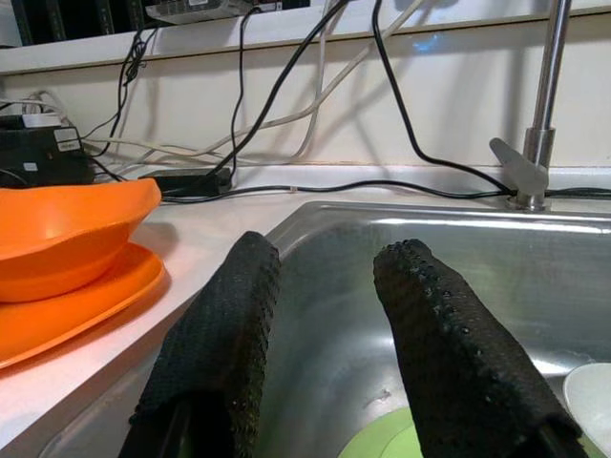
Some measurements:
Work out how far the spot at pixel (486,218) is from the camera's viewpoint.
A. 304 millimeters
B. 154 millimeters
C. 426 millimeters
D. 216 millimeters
C
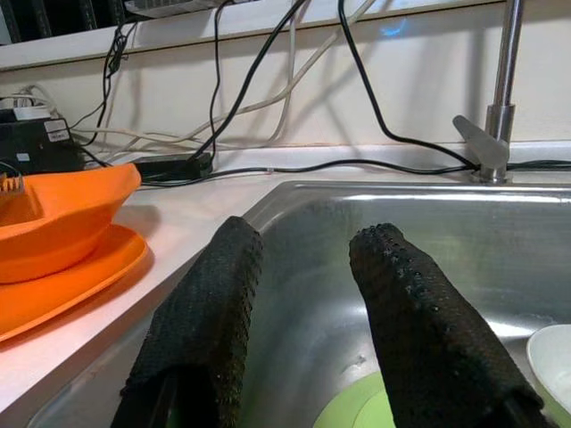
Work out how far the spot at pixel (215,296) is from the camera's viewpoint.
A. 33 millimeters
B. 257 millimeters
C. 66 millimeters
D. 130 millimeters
C
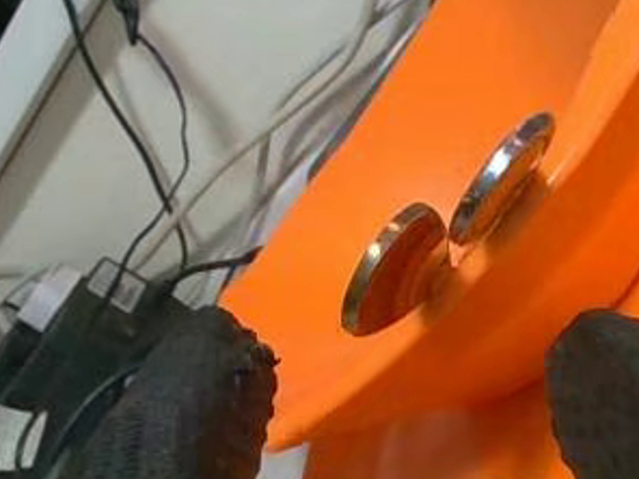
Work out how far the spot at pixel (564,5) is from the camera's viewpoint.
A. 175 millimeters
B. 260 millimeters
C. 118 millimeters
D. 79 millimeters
B
